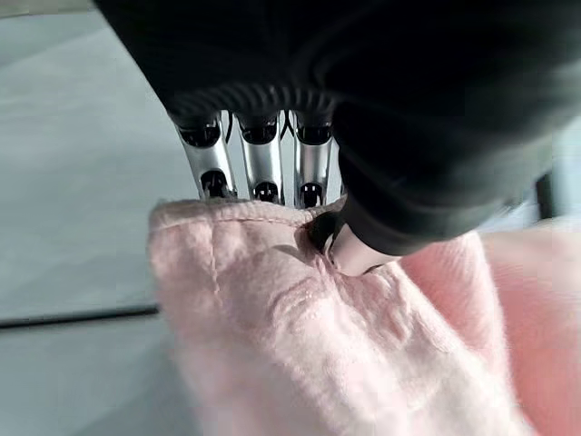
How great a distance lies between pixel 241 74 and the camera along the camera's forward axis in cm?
7.4

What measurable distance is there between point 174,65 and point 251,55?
0.077 ft

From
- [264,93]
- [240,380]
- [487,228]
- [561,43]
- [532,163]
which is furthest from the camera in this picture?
[487,228]

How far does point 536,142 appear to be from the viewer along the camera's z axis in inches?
1.98

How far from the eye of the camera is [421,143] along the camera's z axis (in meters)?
0.053

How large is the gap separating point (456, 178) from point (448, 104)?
1.5cm

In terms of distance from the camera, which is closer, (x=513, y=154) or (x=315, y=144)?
(x=513, y=154)

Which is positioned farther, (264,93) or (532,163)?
(264,93)

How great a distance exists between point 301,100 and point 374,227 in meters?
0.043

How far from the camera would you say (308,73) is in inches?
2.46

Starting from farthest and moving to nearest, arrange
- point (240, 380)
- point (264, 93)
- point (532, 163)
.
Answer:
1. point (240, 380)
2. point (264, 93)
3. point (532, 163)

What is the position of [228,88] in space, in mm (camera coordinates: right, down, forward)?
(-20, -42, 82)

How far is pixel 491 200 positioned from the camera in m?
0.063

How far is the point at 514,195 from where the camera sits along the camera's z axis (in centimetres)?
6.5

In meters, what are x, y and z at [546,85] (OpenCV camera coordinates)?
(0.037, -0.022, 0.042)

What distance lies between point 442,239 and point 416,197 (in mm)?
24

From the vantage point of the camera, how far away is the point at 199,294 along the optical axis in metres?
0.113

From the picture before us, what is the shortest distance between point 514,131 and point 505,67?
0.037 ft

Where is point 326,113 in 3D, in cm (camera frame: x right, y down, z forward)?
(1.1, -4.5, 10.6)

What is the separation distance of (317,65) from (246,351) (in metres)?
0.096

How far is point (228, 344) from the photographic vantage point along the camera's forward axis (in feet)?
0.364

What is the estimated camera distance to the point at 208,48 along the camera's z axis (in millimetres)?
65

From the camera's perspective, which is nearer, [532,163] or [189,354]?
[532,163]
